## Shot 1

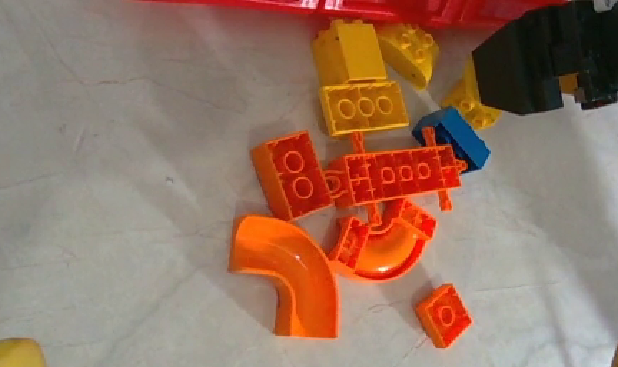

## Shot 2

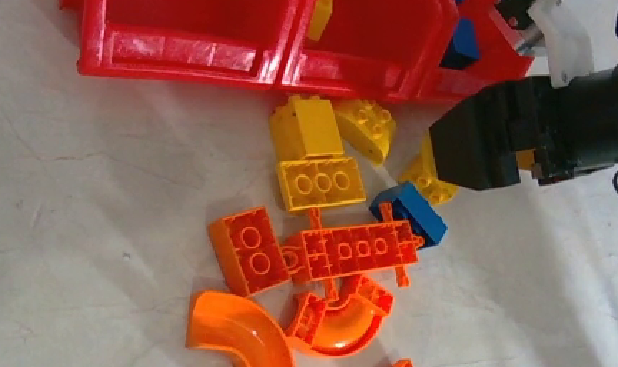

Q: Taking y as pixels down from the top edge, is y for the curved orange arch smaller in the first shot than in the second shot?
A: yes
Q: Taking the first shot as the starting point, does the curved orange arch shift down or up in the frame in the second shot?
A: down
